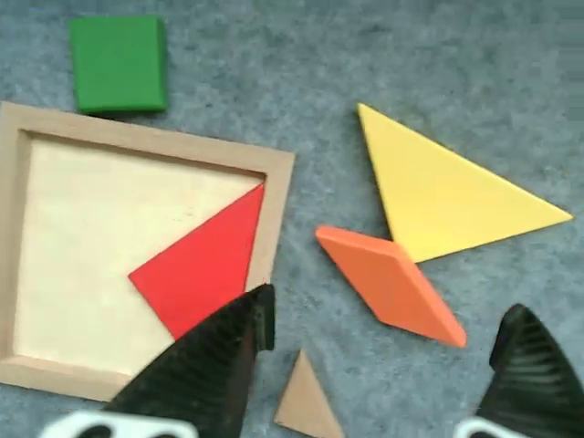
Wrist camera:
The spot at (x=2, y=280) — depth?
17.5 cm
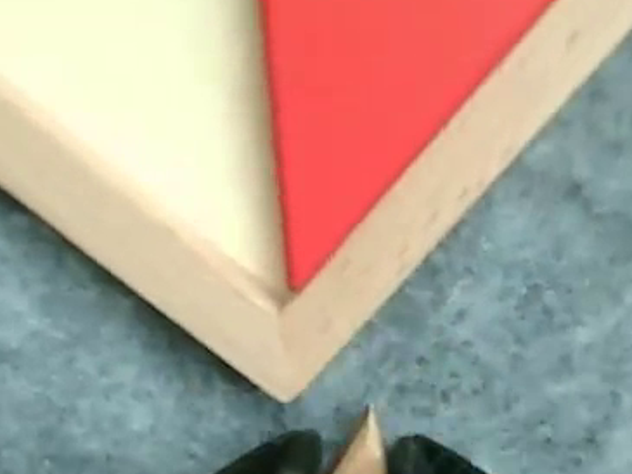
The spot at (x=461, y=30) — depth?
9.3 cm
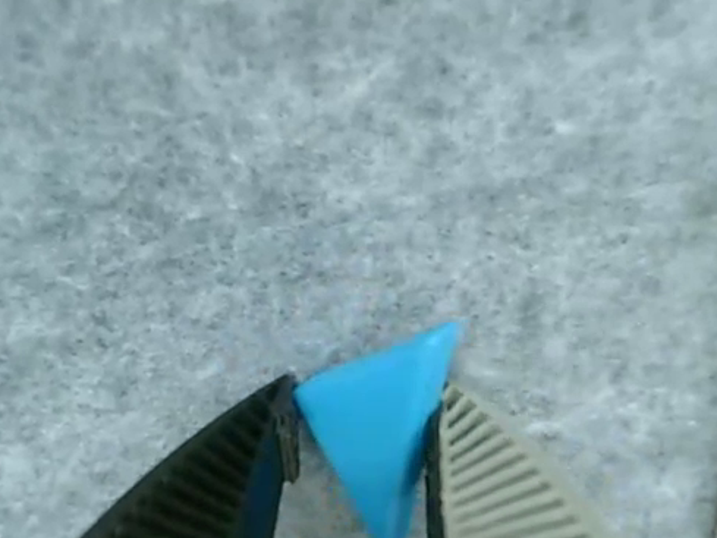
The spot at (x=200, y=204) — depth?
9.5 cm
